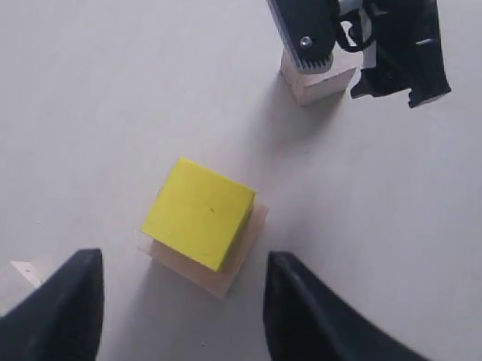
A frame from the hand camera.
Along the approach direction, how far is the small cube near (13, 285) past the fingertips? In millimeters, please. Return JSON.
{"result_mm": 248}
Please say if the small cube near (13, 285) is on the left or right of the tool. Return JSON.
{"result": "left"}
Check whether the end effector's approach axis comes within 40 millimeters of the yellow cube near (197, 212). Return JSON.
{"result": false}
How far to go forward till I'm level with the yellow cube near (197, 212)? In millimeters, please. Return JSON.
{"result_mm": 176}
